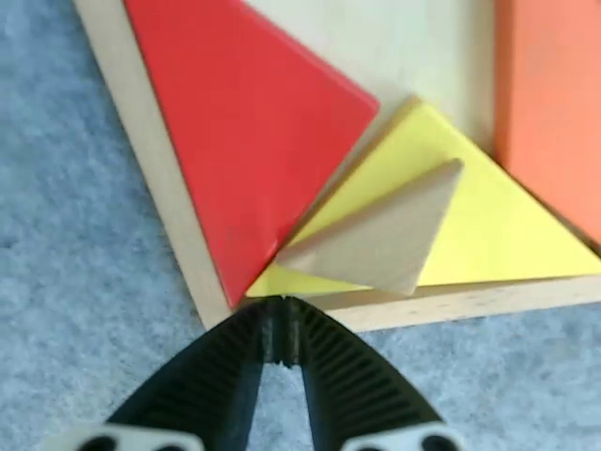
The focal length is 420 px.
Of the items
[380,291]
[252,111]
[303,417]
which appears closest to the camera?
[252,111]

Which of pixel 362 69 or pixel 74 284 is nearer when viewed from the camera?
pixel 362 69

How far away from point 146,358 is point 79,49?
0.094 meters

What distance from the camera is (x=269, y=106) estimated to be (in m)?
0.095

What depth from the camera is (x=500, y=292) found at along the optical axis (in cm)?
11.4

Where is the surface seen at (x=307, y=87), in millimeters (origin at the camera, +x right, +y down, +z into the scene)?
(-1, -30, 93)

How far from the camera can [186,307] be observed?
0.131m

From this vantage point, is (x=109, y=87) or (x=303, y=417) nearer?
(x=109, y=87)

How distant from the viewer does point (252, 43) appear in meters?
0.089

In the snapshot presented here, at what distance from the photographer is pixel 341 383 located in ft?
0.296

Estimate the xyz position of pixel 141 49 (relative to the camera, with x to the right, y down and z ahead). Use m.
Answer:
(-0.036, -0.038, 0.091)

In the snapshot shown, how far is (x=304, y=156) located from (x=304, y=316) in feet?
0.140

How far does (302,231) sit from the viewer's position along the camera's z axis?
4.23 inches

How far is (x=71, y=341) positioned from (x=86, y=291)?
2.2 cm

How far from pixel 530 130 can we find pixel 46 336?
0.152 metres

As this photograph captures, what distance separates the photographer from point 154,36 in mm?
89

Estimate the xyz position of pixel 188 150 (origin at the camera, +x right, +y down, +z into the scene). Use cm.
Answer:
(-2.9, -1.8, 10.0)

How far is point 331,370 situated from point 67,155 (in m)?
0.086

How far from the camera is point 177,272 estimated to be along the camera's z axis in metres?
0.125

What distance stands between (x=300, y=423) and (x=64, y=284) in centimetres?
9.0

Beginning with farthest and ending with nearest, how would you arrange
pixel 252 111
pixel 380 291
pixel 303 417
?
pixel 303 417
pixel 380 291
pixel 252 111

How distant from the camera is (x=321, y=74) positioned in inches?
3.62
